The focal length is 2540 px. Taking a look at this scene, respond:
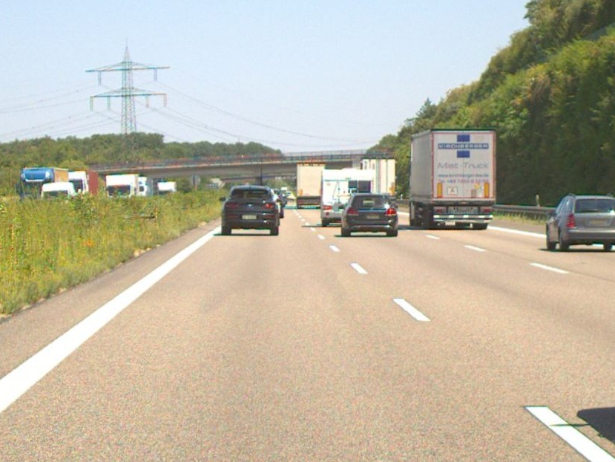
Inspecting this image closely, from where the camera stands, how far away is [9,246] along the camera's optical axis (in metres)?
33.5

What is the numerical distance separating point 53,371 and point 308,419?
435 centimetres

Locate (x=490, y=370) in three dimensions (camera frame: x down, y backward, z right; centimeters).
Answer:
(118, -2182, 157)

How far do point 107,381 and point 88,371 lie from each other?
3.32 feet

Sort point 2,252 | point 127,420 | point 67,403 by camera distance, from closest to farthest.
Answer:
point 127,420 → point 67,403 → point 2,252

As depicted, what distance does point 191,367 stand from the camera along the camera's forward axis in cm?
2191

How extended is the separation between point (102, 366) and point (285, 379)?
2.22 meters

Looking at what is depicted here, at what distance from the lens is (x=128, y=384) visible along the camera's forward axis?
19854 millimetres

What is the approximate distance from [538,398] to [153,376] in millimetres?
3607

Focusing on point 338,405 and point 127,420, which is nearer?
point 127,420

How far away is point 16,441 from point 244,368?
6.76 m

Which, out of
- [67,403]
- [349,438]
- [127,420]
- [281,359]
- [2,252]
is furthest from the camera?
[2,252]

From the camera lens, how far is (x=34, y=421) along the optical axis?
653 inches

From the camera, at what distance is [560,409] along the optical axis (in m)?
17.5

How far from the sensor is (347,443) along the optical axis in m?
15.4

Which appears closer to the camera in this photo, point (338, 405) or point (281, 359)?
point (338, 405)

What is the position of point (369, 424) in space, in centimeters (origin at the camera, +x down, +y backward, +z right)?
(126, -1677, 41)

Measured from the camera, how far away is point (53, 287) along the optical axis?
34.1 metres

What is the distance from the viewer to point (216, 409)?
17.6 m

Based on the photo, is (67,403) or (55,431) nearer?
(55,431)

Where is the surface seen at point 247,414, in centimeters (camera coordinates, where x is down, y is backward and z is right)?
(124, -1738, -41)

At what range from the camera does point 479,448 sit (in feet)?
49.5

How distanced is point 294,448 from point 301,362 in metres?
7.13
